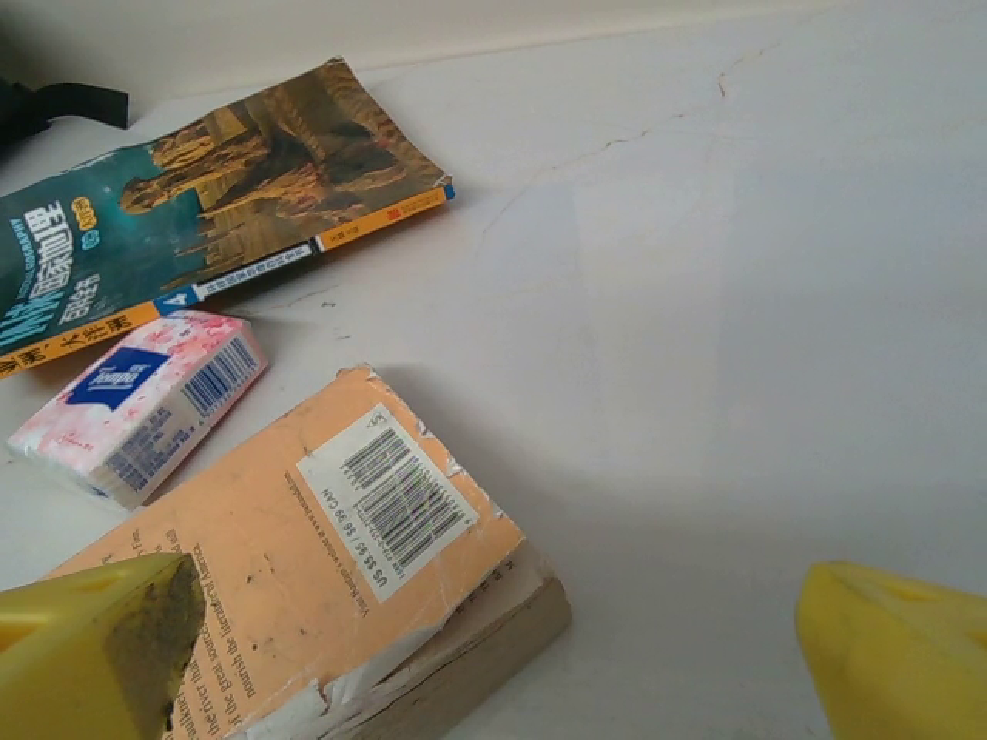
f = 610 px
Prompt: Which direction, right or left, would a robot push the orange book at (293, 572) to get it to the tiny white-pink box at (141, 400)?
Response: left

Prompt: To get the tiny white-pink box at (141, 400) onto the orange book at (293, 572), is the required image direction down or up?
Response: down

Prompt: Would getting the orange book at (293, 572) to the blue-and-orange book at (215, 185) involve moving it closer to the camera or farther from the camera?
Response: farther

Prompt: Does the blue-and-orange book at (215, 185) lie closer to the camera than the tiny white-pink box at (141, 400), or farther from it?
Response: farther

Prompt: vertically in the picture, does the blue-and-orange book at (215, 185) go down or up to reach the orange book at (293, 572)?
Response: down

Prompt: camera fixed. does the blue-and-orange book at (215, 185) move left or right to get centred horizontally?
Response: right

